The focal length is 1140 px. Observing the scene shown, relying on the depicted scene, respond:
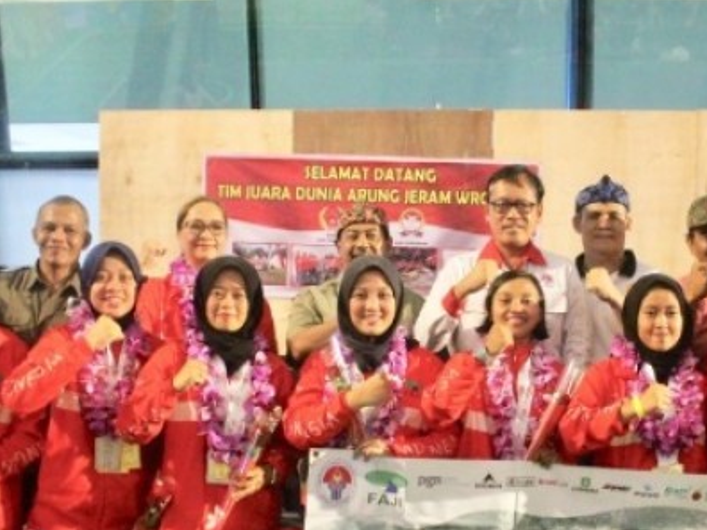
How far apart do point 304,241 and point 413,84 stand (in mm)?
1643

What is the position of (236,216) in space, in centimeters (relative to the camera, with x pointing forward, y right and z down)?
(605, -60, -24)

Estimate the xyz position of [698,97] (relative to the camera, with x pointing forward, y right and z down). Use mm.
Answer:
(6902, 2119, -1034)

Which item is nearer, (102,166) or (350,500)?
(350,500)

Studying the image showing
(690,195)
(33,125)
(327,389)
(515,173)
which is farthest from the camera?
(33,125)

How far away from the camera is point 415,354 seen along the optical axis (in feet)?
12.2

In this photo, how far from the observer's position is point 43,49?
743 cm

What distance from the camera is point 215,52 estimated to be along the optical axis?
7.27 meters

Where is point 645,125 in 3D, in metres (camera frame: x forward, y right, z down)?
(5.87, 1.52, -0.73)

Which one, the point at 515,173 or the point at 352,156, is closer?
the point at 515,173

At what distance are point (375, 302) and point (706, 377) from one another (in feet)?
3.62

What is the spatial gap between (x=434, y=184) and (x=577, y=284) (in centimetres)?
166

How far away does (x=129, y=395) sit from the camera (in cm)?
373

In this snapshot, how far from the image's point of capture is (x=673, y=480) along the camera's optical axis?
347 centimetres

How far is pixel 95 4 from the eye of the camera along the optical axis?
7.37 m

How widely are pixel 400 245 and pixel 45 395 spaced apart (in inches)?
100

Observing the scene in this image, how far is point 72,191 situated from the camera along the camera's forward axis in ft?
24.3

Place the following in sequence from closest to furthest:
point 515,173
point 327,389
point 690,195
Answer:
point 327,389
point 515,173
point 690,195

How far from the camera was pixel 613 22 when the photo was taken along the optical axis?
22.6 ft

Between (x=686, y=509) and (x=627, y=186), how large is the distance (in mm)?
2714

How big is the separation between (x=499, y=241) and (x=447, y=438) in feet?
3.12

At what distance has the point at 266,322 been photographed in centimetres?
387
